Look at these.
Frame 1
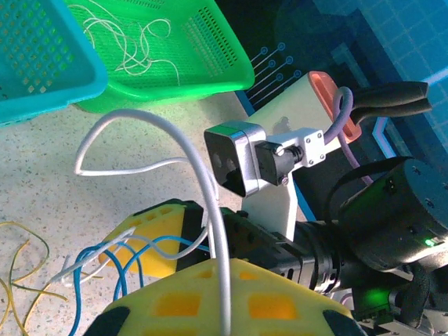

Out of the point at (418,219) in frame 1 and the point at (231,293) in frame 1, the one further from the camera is the point at (418,219) in frame 1.
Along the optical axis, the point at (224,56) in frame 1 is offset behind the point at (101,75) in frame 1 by 31 centimetres.
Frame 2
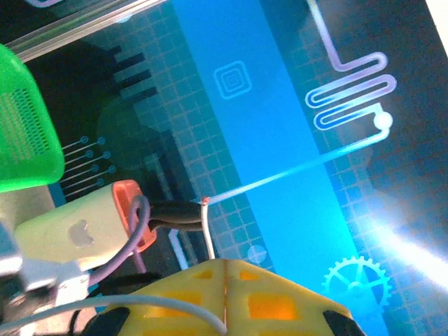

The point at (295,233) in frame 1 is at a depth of 21 centimetres.
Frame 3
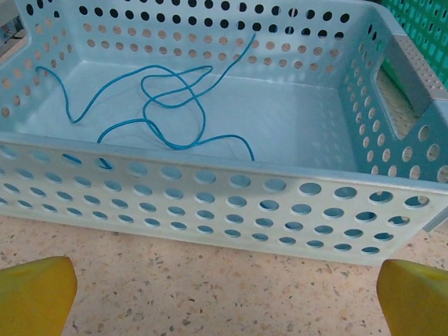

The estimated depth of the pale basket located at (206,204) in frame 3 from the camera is 14 centimetres.
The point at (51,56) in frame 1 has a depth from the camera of 31 centimetres.
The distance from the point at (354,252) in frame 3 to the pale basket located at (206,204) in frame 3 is 9 centimetres.
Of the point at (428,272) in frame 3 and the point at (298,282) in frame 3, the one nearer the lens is the point at (428,272) in frame 3.
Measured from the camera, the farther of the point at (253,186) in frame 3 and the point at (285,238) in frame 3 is the point at (285,238) in frame 3.
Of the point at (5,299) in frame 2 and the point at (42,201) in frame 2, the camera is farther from the point at (42,201) in frame 2.
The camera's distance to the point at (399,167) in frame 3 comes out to 18 centimetres.
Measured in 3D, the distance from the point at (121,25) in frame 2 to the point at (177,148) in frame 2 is 32 centimetres.
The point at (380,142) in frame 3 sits 21 centimetres from the camera.
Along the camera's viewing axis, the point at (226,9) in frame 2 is 69 centimetres out.
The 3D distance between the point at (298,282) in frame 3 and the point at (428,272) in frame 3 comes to 10 centimetres.
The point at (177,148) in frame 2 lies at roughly 72 centimetres from the camera.
